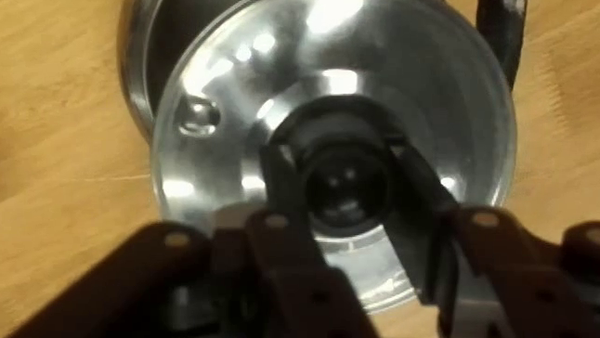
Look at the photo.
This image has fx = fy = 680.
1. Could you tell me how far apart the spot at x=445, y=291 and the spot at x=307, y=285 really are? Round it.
Roughly 0.05 m in a straight line.
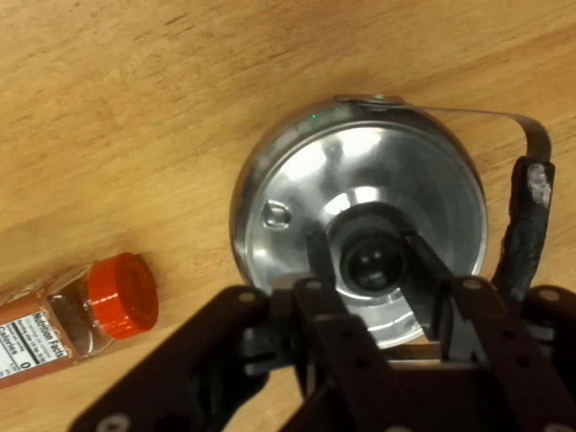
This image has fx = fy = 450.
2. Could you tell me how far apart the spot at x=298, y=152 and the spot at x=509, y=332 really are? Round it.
Roughly 0.09 m in a straight line.
